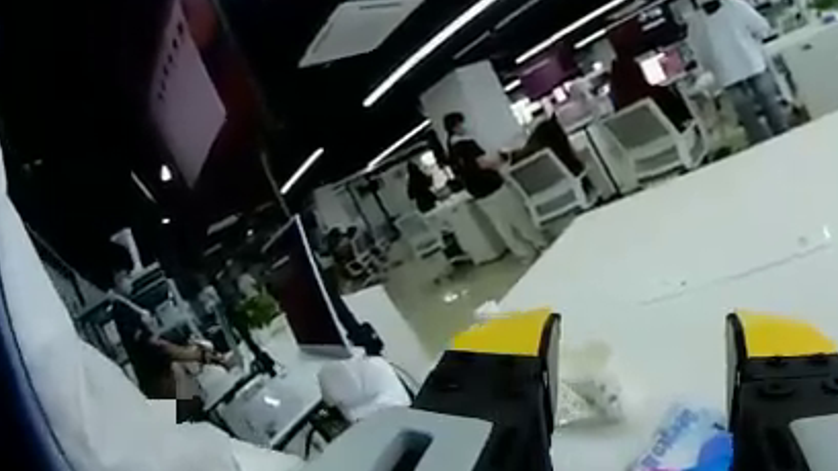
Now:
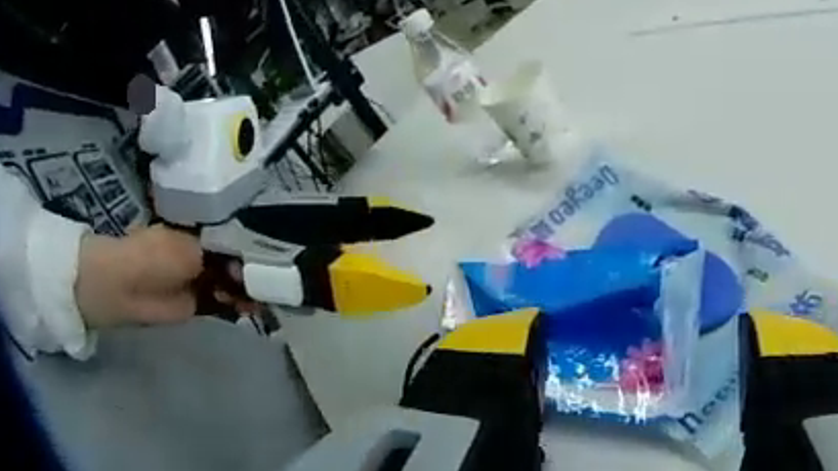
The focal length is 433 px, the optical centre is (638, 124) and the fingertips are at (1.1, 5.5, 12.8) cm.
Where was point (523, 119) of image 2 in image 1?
[603, 388]
